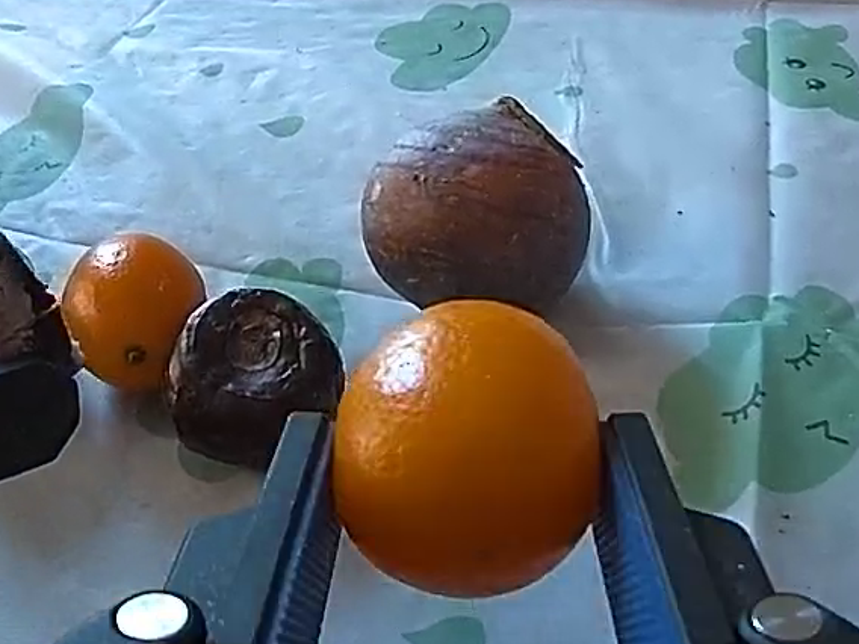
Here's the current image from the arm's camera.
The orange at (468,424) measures 32 mm across.
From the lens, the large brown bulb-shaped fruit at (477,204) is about 186 mm away.
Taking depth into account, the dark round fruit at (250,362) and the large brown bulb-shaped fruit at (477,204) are 55 mm apart.
